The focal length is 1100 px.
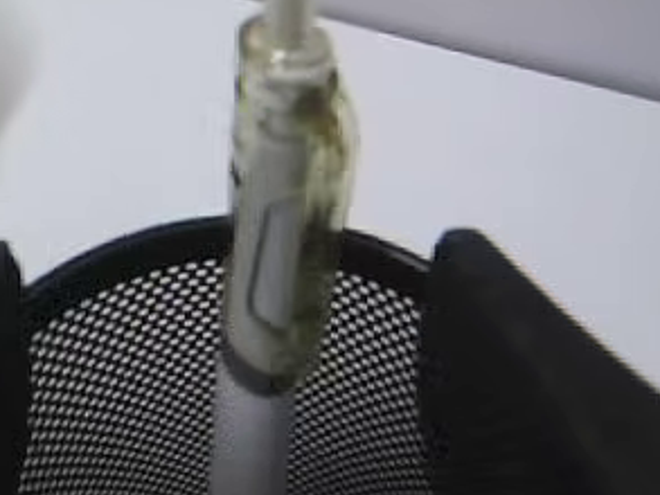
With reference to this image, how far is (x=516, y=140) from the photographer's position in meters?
0.284

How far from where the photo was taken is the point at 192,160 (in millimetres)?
273

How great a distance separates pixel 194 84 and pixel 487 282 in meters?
0.191

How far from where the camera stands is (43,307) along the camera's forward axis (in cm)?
14.5

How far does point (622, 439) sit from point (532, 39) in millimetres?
225

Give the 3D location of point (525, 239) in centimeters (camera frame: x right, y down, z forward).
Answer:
(4.5, -0.2, 26.5)

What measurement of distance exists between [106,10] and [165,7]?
1.6 centimetres

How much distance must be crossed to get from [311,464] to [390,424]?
0.086ft

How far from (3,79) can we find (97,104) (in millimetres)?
28

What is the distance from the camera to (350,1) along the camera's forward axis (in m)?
0.305

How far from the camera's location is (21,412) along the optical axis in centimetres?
11.7

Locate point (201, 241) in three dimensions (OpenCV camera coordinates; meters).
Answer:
(-0.018, -0.001, 0.152)

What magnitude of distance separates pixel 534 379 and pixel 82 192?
0.190 m

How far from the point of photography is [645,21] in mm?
280

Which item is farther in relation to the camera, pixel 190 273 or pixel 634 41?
pixel 634 41

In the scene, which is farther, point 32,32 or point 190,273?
point 32,32

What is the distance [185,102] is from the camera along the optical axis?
283 mm

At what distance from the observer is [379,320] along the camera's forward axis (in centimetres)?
16.3

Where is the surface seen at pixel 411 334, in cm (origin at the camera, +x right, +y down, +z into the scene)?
(1.1, 1.2, 16.4)

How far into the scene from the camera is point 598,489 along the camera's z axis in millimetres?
78
